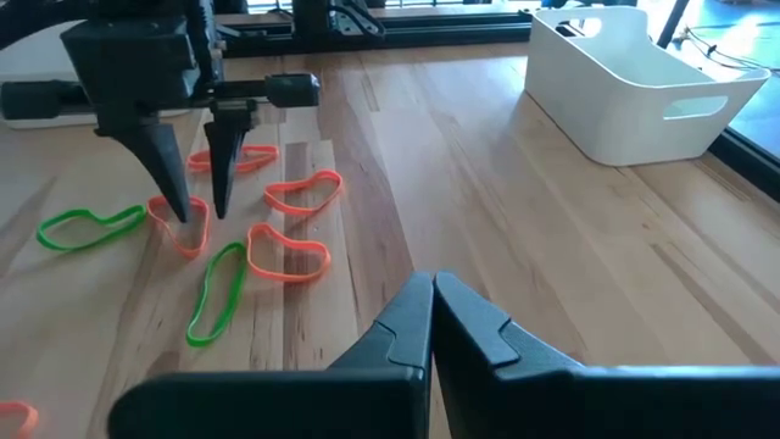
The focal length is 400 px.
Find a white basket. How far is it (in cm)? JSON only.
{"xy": [638, 107], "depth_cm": 31.5}
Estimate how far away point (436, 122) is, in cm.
41.4
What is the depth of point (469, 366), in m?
0.07
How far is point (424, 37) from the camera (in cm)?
55.9
